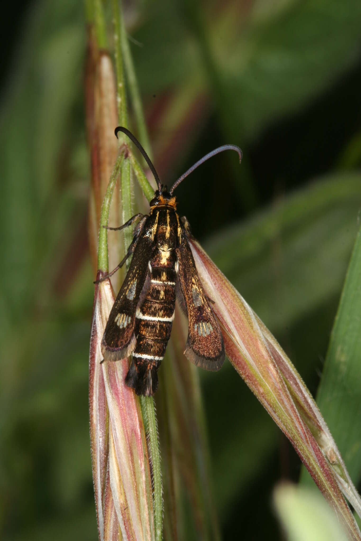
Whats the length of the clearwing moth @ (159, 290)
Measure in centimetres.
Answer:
around 1.2 centimetres
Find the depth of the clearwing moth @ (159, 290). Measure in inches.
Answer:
Close to 1.4 inches.
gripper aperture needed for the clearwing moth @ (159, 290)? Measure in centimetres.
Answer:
0.5 centimetres wide.
